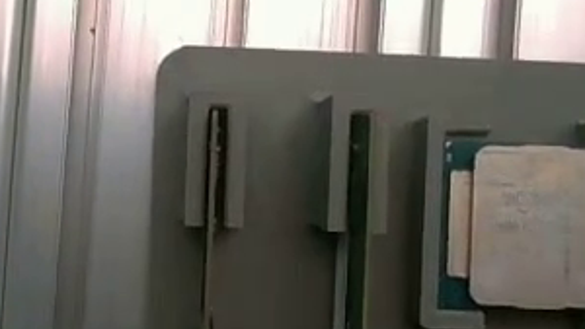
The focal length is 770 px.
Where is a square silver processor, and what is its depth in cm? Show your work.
Pixel: (543, 242)
Endpoints: (545, 146), (545, 308)
Span in the image = 308 − 146 = 162 px
True span ≈ 4.3 cm
Distance = focal length × true span / span in the image = 770 × 4.3 / 162 = 20.4 cm
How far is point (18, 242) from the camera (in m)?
0.222
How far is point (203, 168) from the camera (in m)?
0.198
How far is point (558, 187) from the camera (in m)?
0.202
